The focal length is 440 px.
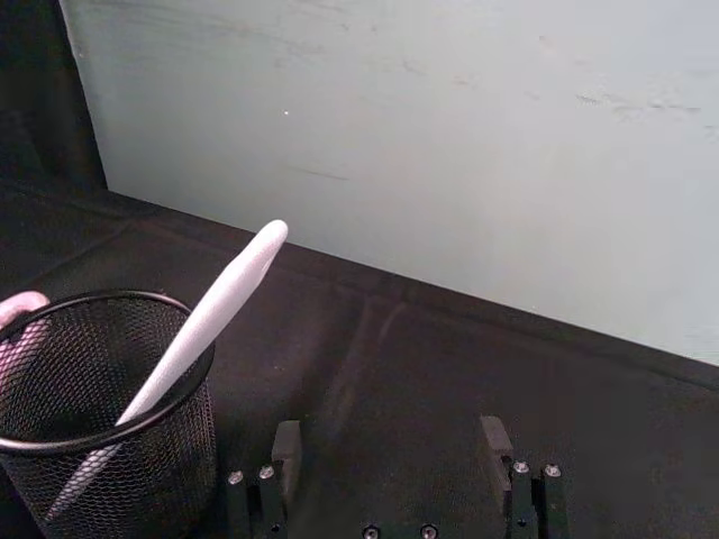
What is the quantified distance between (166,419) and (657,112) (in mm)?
626

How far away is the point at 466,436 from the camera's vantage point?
28.4 cm

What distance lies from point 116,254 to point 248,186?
1.373 ft

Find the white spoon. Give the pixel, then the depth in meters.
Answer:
(208, 319), 0.127 meters

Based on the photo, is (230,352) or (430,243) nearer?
(230,352)

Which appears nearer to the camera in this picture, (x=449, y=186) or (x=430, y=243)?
(x=449, y=186)

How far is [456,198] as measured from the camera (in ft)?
2.222

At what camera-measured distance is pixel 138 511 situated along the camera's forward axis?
0.591 ft

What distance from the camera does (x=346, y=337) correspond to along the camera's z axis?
0.349 metres

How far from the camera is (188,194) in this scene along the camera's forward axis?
86.1 centimetres

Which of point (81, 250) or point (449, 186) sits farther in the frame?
point (449, 186)

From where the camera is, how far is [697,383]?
33.3cm

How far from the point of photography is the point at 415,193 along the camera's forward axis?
698 mm

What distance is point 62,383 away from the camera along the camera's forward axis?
8.31 inches

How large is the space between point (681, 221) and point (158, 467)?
2.202 feet

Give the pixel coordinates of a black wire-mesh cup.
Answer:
(108, 449)

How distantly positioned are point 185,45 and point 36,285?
0.504 meters

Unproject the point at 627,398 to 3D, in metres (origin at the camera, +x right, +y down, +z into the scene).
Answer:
(0.195, 0.093, 0.318)

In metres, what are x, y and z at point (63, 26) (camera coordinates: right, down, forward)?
(-0.491, -0.406, 0.729)
